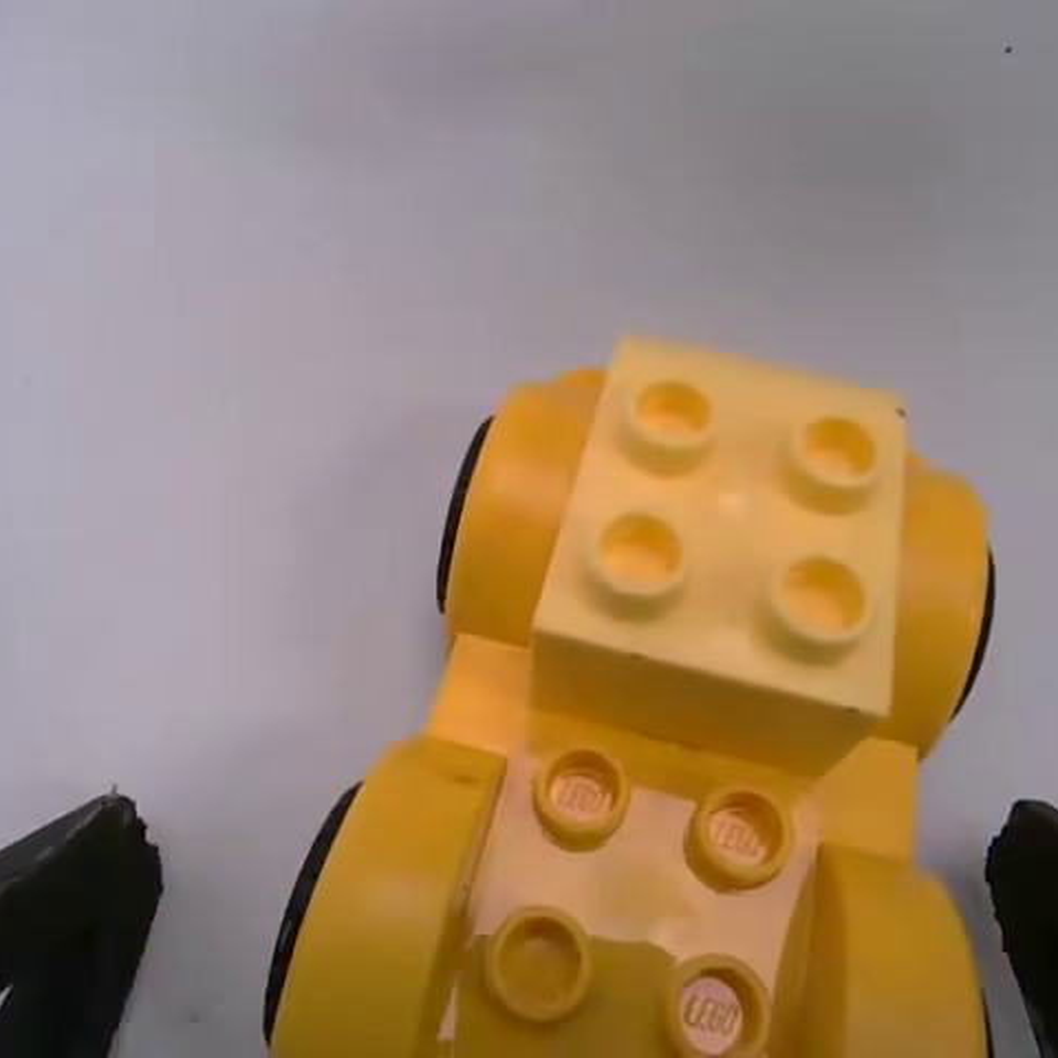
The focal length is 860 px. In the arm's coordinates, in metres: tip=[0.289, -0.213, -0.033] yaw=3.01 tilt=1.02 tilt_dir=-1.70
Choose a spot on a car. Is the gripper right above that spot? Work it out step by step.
Car: at (609, 748)
Where the gripper would land: (565, 849)
Offset right in the picture: about 0.005 m
Offset up in the picture: about 0.007 m
Picture right, in the arm's axes = (cos(yaw), sin(yaw)) = (cos(3.01), sin(3.01)) = (-0.991, 0.131)
Picture up, in the arm's axes = (-sin(yaw), cos(yaw)) = (-0.131, -0.991)
Move = offset right * picture right + offset up * picture up = 0.005 * (-0.991, 0.131) + 0.007 * (-0.131, -0.991) = (-0.006, -0.006) m
Goal = tip + move = (0.289, -0.213) + (-0.006, -0.006) = (0.283, -0.219) m
Length of the move = sqrt((-0.006)^2 + (-0.006)^2) = 0.008 m
Lined up (within 0.02 m)? 0.008 < 0.02, so yes
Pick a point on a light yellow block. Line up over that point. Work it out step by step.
Light yellow block: at (732, 519)
Where the gripper would land: (565, 849)
Offset right in the picture: about 0.016 m
Offset up in the picture: about 0.022 m
Picture right, in the arm's axes = (cos(yaw), sin(yaw)) = (cos(3.01), sin(3.01)) = (-0.991, 0.131)
Picture up, in the arm's axes = (-sin(yaw), cos(yaw)) = (-0.131, -0.991)
Move = offset right * picture right + offset up * picture up = 0.016 * (-0.991, 0.131) + 0.022 * (-0.131, -0.991) = (-0.019, -0.020) m
Goal = tip + move = (0.289, -0.213) + (-0.019, -0.020) = (0.270, -0.233) m
Length of the move = sqrt((-0.019)^2 + (-0.020)^2) = 0.028 m
Lined up already (within 0.02 m)? 0.028 >= 0.02, so no
